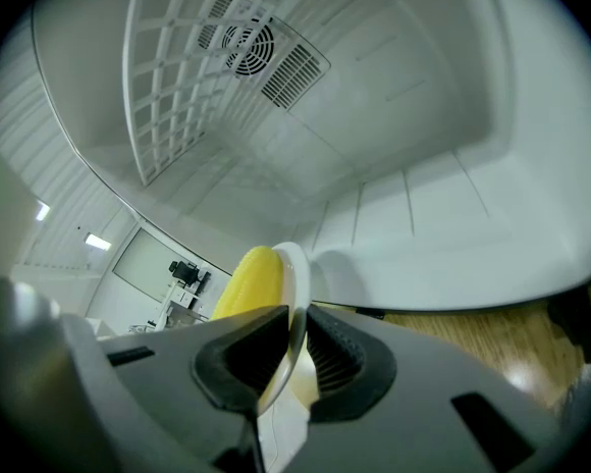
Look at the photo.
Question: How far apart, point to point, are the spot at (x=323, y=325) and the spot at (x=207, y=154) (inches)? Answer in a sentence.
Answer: That's roughly 12.3 in.

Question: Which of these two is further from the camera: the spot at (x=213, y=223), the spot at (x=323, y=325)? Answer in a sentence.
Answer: The spot at (x=213, y=223) is deeper.

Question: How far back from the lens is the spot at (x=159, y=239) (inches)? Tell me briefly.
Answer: About 146.7 in.

